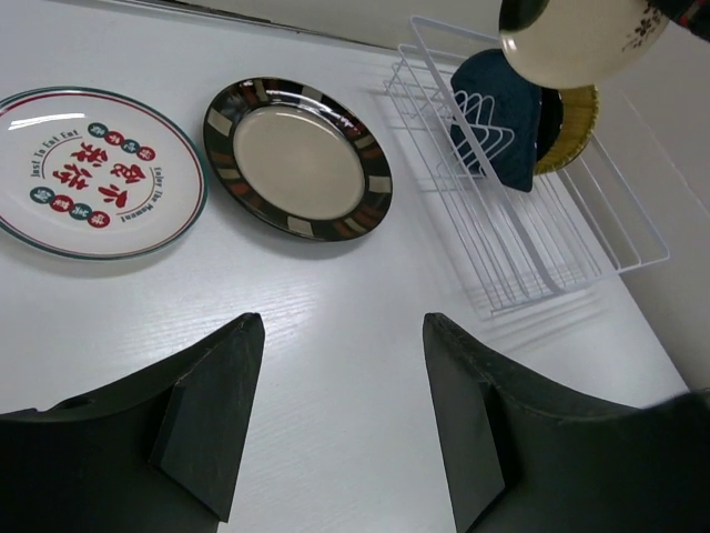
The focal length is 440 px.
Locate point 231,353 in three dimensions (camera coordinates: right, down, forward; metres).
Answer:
(-0.033, 0.021, 0.112)

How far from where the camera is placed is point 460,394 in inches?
3.84

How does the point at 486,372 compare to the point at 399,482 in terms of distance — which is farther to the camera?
the point at 399,482

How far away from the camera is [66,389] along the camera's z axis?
11.84 inches

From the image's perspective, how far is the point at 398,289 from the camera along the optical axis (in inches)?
19.35

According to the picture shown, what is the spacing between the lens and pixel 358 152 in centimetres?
54.0

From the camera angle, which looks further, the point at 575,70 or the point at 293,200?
the point at 293,200

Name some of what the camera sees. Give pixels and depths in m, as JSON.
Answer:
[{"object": "cream plate", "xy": [571, 39], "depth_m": 0.386}]

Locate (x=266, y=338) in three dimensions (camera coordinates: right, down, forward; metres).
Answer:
(-0.082, 0.058, 0.390)

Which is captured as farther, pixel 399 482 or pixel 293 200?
pixel 293 200

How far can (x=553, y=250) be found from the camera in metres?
0.683

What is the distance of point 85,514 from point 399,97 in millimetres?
690

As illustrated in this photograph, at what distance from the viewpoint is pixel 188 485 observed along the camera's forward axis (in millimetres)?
84

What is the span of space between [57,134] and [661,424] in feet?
1.519

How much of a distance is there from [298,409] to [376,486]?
9.6 cm

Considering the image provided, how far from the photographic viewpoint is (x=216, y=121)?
444 mm

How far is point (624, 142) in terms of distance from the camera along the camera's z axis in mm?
759

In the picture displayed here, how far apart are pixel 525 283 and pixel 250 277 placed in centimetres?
39.1
